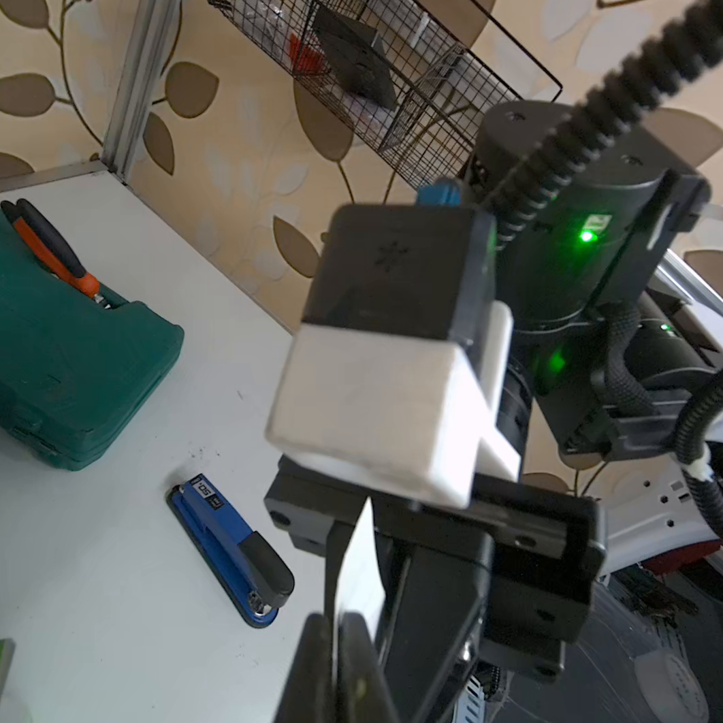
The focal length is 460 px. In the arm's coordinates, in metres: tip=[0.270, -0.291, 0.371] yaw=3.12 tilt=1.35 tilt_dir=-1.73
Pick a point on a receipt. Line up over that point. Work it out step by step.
Receipt: pixel (357, 557)
Going straight down, the gripper lands: below the picture
Gap right in the picture ≈ -0.002 m
Gap up in the picture ≈ 0.011 m
Picture right, in the arm's axes = (cos(yaw), sin(yaw)) = (cos(3.12), sin(3.12)) = (-1.000, 0.022)
Picture up, in the arm's axes = (-sin(yaw), cos(yaw)) = (-0.022, -1.000)
Move = gap right × picture right + gap up × picture up = -0.002 × (-1.000, 0.022) + 0.011 × (-0.022, -1.000) = (0.002, -0.011) m
New position = tip + move = (0.270, -0.291) + (0.002, -0.011) = (0.272, -0.302) m
Length of the move = √(0.002² + (-0.011)²) = 0.011 m
Lined up before the move (within 0.02 m)? 0.011 < 0.02, so yes
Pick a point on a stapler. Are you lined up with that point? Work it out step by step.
Stapler: pixel (231, 565)
Going straight down, the gripper lands: below the picture
Gap right in the picture ≈ 0.081 m
Gap up in the picture ≈ 0.183 m
Picture right, in the arm's axes = (cos(yaw), sin(yaw)) = (cos(3.12), sin(3.12)) = (-1.000, 0.022)
Picture up, in the arm's axes = (-sin(yaw), cos(yaw)) = (-0.022, -1.000)
Move = gap right × picture right + gap up × picture up = 0.081 × (-1.000, 0.022) + 0.183 × (-0.022, -1.000) = (-0.085, -0.181) m
New position = tip + move = (0.270, -0.291) + (-0.085, -0.181) = (0.185, -0.472) m
Length of the move = √((-0.085)² + (-0.181)²) = 0.200 m
Lined up (within 0.02 m)? 0.200 ≥ 0.02, so no
